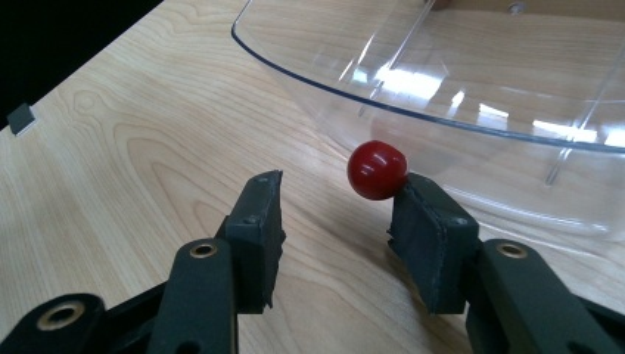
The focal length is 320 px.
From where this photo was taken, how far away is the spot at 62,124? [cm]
25.4 cm
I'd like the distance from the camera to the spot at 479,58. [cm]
14.4 cm
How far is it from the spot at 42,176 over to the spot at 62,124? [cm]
5.5 cm
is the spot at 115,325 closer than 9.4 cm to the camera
yes
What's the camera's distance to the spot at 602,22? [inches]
5.2 in
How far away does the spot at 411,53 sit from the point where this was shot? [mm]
161 mm
